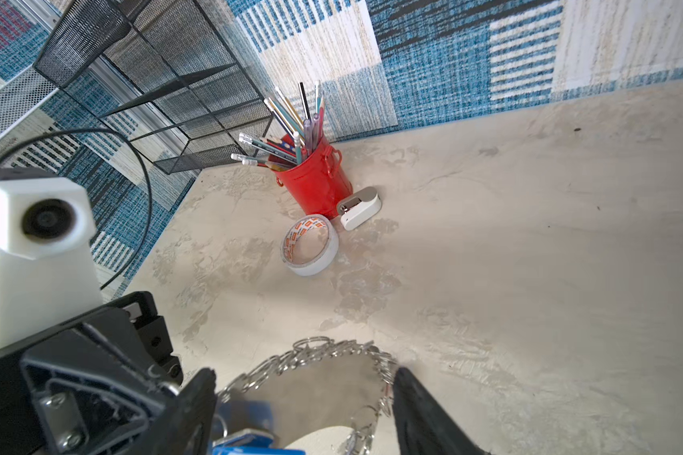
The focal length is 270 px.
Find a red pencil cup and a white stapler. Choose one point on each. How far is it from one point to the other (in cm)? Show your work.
Red pencil cup: at (317, 183), depth ≈ 39.7 cm
White stapler: at (357, 207), depth ≈ 39.8 cm
Difference in the image plane ≈ 6.7 cm
Depth difference = 39.8 - 39.7 = 0.1 cm
Total distance = sqrt(difference in the image plane^2 + depth difference^2) = sqrt(6.7^2 + 0.1^2) = 6.7 cm
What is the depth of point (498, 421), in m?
0.228
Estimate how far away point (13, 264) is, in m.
0.131
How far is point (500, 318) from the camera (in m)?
0.264
